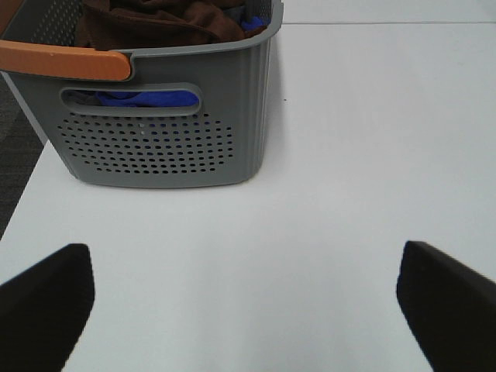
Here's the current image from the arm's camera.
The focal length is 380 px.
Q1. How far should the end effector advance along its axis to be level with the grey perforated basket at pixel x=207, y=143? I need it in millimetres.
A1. 270 millimetres.

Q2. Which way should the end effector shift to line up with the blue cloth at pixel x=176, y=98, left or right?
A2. Left.

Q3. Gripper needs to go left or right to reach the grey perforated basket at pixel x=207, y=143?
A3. Left.

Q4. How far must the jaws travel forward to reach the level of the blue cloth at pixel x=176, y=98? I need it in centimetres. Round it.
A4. 24 centimetres.

